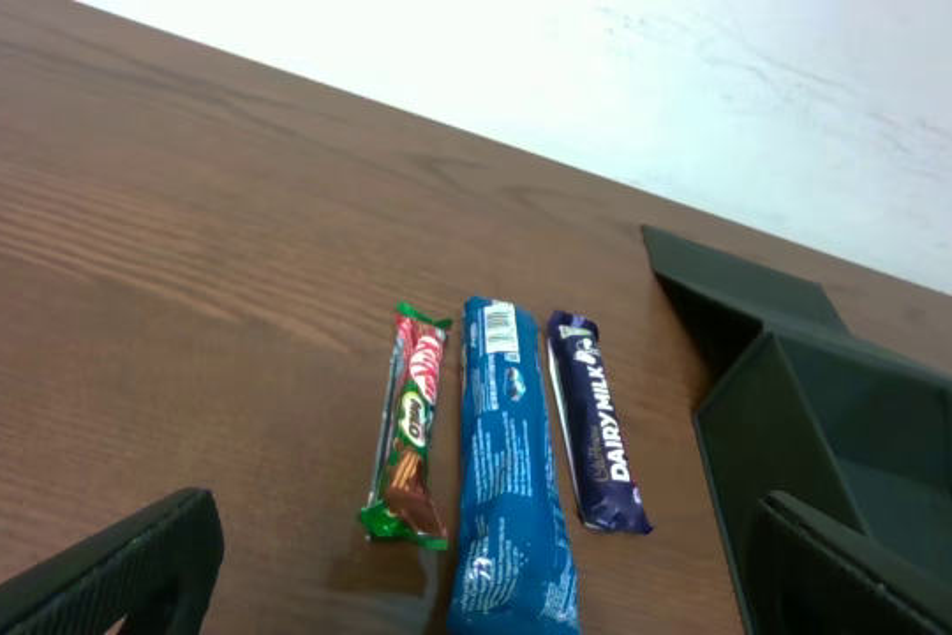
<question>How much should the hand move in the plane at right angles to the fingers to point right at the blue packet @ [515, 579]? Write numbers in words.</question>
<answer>right one centimetre, down eleven centimetres</answer>
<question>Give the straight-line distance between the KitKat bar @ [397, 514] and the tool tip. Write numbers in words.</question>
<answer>fifteen centimetres</answer>
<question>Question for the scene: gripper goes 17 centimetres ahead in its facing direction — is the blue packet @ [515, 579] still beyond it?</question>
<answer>no</answer>
